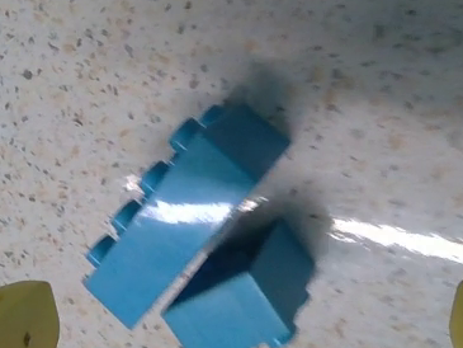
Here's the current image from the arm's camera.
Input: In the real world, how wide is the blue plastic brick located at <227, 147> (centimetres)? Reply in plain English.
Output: Approximately 2.4 centimeters.
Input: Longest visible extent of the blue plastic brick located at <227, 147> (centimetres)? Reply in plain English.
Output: Probably 6.9 centimeters.
